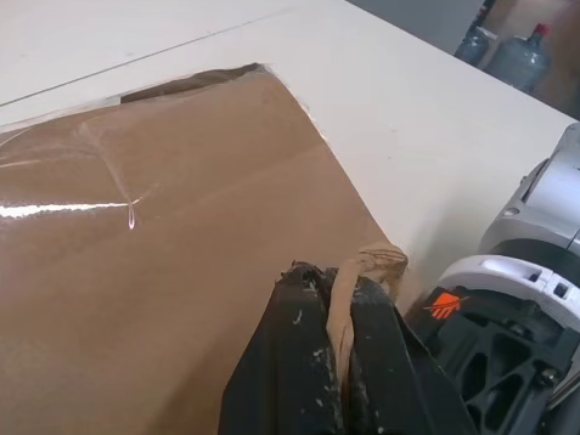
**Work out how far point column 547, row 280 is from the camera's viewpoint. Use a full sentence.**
Relative to the camera, point column 547, row 280 sits at a depth of 146 millimeters.

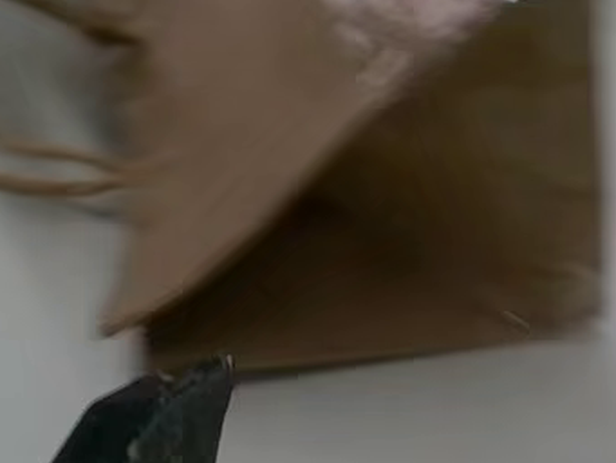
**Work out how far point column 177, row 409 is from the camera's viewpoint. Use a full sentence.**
Relative to the camera, point column 177, row 409 sits at a depth of 82 millimeters.

